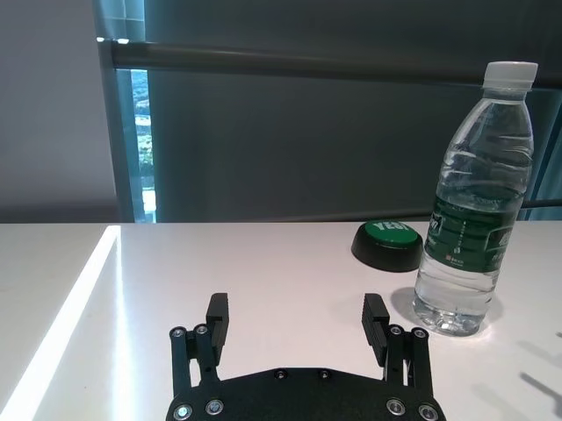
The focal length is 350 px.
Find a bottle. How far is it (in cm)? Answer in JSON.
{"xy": [485, 174], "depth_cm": 25.5}
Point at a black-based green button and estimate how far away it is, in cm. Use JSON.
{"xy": [385, 245], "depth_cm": 40.2}
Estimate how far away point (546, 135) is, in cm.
123.0
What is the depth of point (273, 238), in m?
0.472
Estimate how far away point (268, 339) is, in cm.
29.3
